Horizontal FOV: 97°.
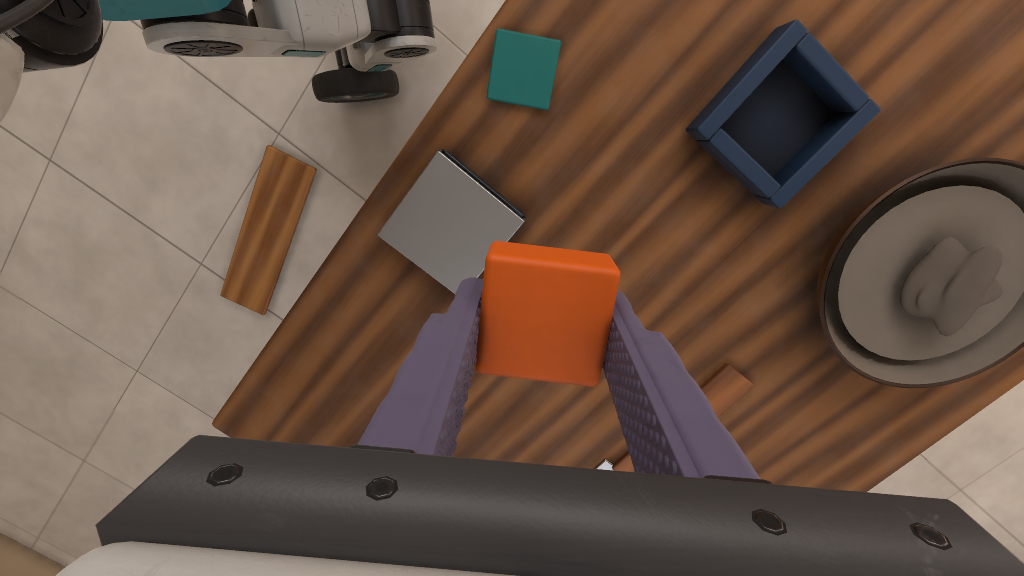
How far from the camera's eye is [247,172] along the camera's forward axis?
4.367ft

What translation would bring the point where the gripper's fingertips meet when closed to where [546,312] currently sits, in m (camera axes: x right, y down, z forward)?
(0.000, 0.000, -0.039)

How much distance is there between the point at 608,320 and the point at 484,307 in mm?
47

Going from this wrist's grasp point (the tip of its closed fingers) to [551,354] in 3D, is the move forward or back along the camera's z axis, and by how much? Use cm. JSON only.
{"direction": "back", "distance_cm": 3.3}

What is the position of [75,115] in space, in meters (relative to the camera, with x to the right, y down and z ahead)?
(-1.251, -0.494, 1.296)

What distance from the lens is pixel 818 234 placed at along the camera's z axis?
53.5cm

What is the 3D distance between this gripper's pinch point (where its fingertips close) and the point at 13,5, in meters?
0.319

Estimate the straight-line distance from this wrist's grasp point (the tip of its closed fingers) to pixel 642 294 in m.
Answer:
0.390

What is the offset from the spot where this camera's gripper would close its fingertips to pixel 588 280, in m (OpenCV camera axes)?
(0.015, -0.012, -0.043)

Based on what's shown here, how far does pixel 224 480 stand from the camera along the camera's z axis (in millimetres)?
68

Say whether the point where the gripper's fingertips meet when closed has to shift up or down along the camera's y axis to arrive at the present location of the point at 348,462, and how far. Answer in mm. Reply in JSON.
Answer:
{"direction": "down", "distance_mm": 19}

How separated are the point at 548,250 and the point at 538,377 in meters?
0.050

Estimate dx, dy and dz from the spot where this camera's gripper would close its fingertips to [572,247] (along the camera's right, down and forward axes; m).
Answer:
(0.061, -0.058, 0.344)

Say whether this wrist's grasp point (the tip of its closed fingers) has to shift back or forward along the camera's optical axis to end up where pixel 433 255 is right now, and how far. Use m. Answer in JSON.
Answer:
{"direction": "forward", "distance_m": 0.312}

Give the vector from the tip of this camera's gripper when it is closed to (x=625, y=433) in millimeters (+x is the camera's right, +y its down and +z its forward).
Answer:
(22, 35, -70)

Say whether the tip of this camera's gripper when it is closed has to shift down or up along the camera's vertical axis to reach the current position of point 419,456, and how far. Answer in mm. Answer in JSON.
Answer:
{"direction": "down", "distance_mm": 19}

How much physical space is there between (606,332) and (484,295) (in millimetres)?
48

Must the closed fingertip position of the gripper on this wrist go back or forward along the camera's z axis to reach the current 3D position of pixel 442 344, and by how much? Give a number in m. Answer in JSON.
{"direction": "back", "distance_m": 0.070}

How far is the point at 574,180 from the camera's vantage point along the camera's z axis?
0.525 m

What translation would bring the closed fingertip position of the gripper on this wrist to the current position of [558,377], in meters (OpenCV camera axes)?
(0.005, 0.026, -0.030)
